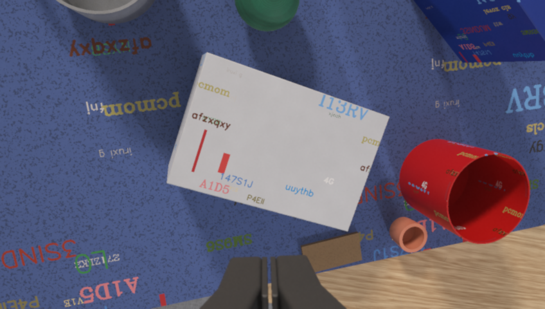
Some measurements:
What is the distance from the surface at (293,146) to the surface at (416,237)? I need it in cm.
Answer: 20.2
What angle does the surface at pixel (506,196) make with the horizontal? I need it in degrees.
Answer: 90
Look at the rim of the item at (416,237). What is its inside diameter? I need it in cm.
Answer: 2.5
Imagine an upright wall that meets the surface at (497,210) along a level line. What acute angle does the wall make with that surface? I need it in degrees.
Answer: 0
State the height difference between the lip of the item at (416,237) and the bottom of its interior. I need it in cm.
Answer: 1.8
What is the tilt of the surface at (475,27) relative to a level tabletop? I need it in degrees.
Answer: 90
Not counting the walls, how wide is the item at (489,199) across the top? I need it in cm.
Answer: 8.2
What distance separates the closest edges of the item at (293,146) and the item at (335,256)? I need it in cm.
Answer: 3.5
